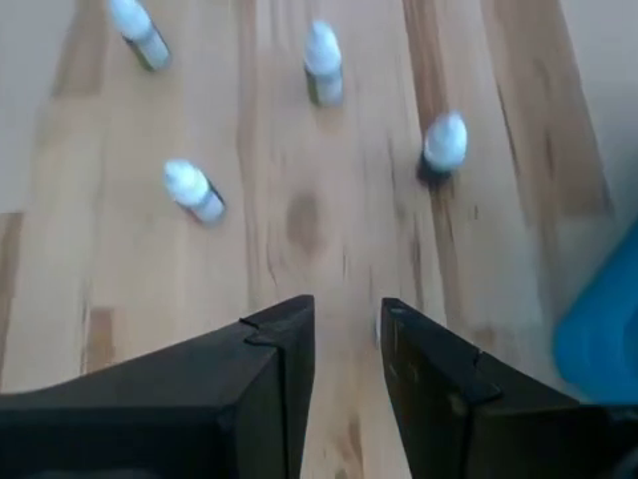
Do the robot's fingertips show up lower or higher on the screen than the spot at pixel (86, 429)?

Higher.

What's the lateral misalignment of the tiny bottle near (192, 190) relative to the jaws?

Left 64mm.

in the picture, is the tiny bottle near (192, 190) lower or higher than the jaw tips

Higher.

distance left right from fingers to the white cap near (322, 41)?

Left 6mm.

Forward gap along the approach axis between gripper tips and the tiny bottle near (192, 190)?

Roughly 93mm.

